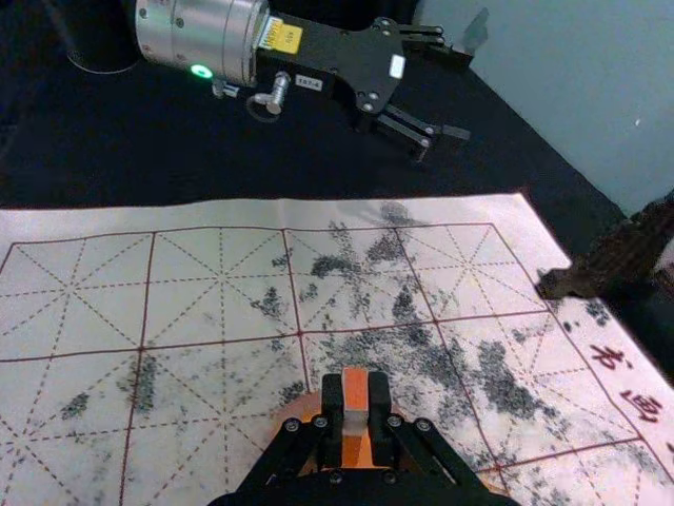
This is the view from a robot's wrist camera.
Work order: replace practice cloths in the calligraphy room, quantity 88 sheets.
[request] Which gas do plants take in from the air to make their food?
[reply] Carbon dioxide
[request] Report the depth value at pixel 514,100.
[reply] Maybe 57.0 cm.
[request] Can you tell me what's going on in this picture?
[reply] A gripper holds an orange and pale object over a stained calligraphy practice cloth with a red grid, while another robot arm with an open gripper hangs over a dark surface behind it.
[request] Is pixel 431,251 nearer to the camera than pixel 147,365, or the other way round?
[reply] Pixel 147,365 is closer to the camera.
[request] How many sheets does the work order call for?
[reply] It calls for 88 sheets.
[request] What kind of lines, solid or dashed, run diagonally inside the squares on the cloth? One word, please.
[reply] Dashed
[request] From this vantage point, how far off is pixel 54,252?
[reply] The camera is 29.6 cm from pixel 54,252.
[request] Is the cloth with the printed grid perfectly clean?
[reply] No, it's stained.
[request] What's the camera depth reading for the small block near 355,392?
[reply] Roughly 15.6 cm.
